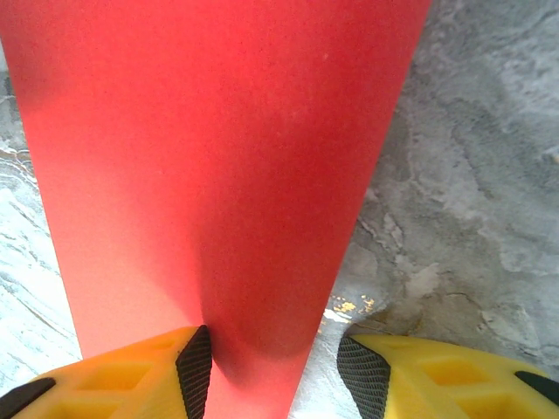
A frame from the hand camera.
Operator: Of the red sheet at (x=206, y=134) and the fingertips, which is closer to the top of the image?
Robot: the red sheet at (x=206, y=134)
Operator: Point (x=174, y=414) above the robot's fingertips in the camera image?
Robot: no
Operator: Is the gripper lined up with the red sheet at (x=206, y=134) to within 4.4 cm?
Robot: no
